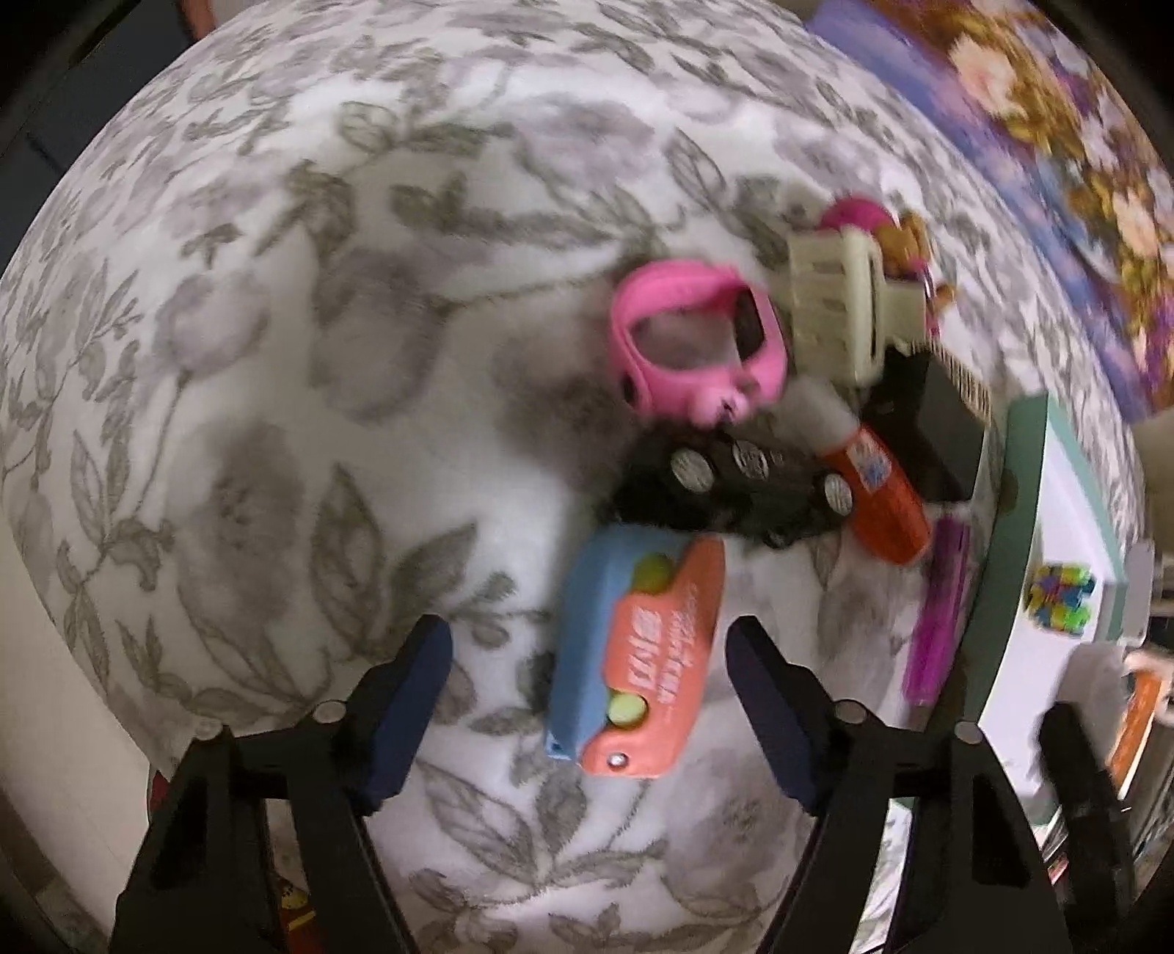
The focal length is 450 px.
Question: dist the floral grey cloth @ x=307, y=392 to the black toy car @ x=687, y=478 in mm? Answer in a sentence.
Answer: My estimate is 116 millimeters.

Question: the black toy car @ x=687, y=478, width
(in mm) Answer in a sentence.
Answer: I'd estimate 25 millimeters.

Question: What depth does the camera see the floral grey cloth at in mm? Tell me briefly.
Answer: Estimated at 120 millimeters.

